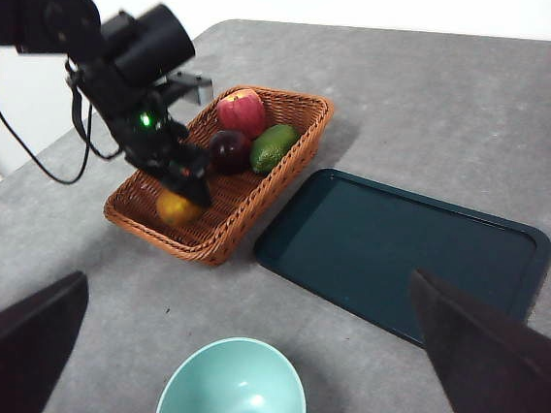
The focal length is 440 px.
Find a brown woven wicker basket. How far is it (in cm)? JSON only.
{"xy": [125, 206], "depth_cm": 57.0}
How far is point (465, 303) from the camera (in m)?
0.099
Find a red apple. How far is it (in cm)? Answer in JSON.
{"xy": [242, 111], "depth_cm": 60.7}
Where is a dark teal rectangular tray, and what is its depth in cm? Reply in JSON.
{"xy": [349, 238], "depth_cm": 48.5}
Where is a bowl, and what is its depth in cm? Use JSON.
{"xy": [237, 374], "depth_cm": 39.2}
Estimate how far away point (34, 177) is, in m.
0.765
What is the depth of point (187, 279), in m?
0.510
